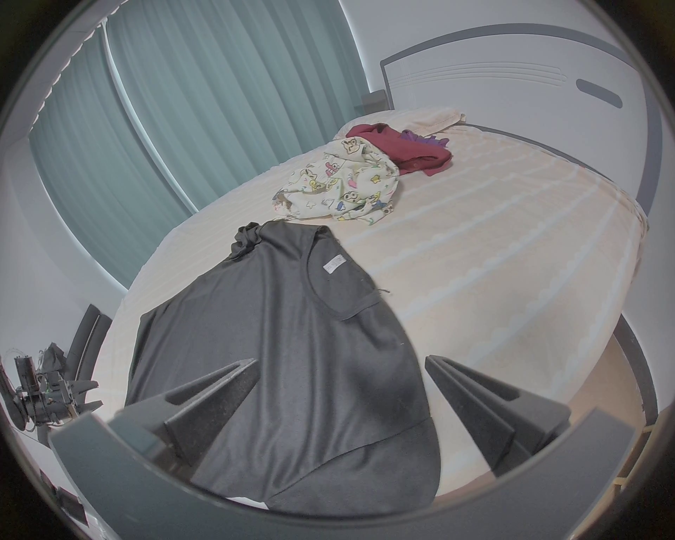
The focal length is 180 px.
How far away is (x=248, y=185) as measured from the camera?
99.2 centimetres

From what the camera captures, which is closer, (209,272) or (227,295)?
(227,295)

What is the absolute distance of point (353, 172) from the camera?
0.356m

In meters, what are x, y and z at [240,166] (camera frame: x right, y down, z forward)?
(-0.786, -0.841, 1.258)

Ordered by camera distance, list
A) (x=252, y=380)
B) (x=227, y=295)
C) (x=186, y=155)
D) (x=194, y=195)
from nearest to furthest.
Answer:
1. (x=252, y=380)
2. (x=227, y=295)
3. (x=186, y=155)
4. (x=194, y=195)

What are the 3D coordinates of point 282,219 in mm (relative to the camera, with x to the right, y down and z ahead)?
(-129, -121, 418)

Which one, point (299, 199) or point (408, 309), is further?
point (299, 199)

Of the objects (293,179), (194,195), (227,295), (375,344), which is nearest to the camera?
(375,344)

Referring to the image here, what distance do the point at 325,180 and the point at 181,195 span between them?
1.589 metres

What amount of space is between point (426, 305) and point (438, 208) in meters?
0.198

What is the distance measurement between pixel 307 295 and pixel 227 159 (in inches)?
61.16

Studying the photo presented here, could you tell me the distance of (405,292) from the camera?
0.211 meters

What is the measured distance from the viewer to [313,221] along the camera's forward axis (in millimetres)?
382

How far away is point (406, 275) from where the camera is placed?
0.742ft

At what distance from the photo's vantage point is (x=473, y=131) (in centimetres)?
53.4

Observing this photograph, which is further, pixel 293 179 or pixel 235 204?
pixel 235 204

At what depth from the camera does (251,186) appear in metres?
0.910

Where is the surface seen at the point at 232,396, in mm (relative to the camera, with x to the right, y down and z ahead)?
(-44, 53, 61)

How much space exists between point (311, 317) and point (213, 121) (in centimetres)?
164.4

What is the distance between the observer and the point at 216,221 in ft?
2.298

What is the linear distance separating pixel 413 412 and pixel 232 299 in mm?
312

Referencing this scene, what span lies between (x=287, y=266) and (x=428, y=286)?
0.221 metres

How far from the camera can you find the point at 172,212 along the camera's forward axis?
125.2cm
